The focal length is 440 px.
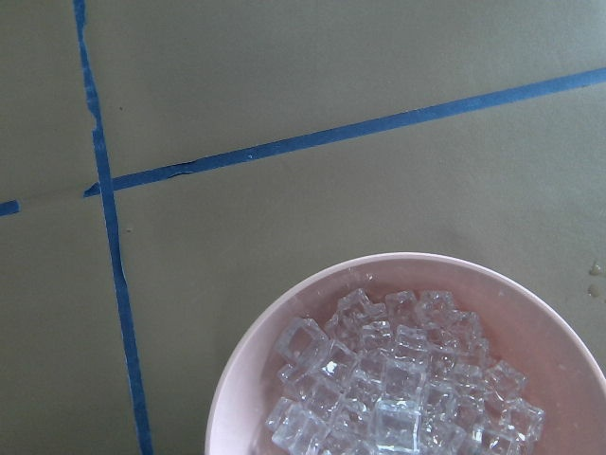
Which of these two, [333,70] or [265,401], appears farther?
[333,70]

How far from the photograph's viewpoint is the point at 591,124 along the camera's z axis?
0.316 meters

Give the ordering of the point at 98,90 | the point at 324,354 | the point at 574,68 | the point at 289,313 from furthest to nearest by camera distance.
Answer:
the point at 98,90, the point at 574,68, the point at 324,354, the point at 289,313

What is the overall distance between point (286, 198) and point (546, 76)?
8.33 inches

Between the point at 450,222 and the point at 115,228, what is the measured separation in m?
0.252

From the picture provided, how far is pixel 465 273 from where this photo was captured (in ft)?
0.741

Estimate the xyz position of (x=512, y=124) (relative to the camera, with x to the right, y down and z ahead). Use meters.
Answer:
(0.153, -0.074, 0.320)

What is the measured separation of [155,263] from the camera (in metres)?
0.331

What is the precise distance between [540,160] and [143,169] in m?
0.296

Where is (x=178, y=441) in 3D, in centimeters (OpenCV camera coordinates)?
(-9.2, 15.7, 31.9)

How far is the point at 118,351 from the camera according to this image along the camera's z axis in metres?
0.328

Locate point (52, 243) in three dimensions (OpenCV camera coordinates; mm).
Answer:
(-195, 13, 339)

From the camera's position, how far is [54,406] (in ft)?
1.077

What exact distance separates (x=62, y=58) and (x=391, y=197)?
0.930 ft

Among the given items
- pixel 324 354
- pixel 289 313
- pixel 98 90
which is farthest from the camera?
pixel 98 90

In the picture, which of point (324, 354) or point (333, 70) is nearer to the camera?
point (324, 354)

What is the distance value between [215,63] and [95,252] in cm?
17.2

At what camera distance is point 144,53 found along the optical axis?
346 millimetres

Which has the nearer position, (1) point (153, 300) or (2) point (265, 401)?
(2) point (265, 401)

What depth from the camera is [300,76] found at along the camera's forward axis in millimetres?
335

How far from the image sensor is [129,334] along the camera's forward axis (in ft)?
1.077

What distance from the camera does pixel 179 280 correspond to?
1.079ft

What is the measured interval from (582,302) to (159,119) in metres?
0.338
